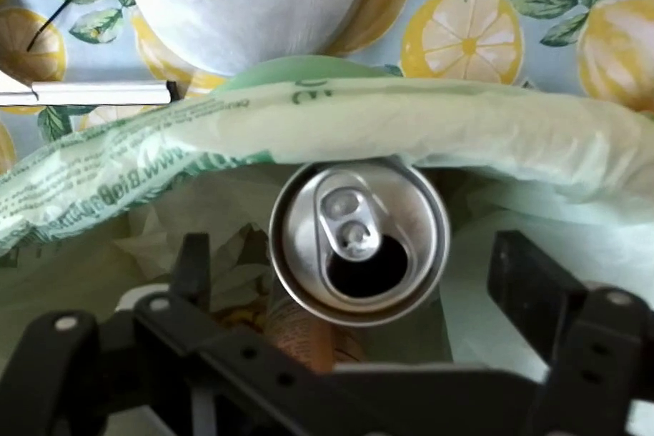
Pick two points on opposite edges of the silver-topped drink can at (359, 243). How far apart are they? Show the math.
Real size ≈ 5.3 cm
Opposite edges: (269, 250), (448, 237)
Size in pixels = √((448 - 269)² + (250 - 237)²) = 179 px
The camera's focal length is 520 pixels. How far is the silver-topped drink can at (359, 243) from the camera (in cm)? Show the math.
Distance from the camera = focal length × real size / size in pixels = 520 × 5.3 / 179 = 15.4 cm
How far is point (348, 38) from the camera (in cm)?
33.8
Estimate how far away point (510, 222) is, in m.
0.232
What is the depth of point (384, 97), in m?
0.152
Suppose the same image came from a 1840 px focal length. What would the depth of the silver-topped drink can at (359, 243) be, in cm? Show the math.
Distance from the camera = focal length × real size / size in pixels = 1840 × 5.3 / 179 = 54.5 cm
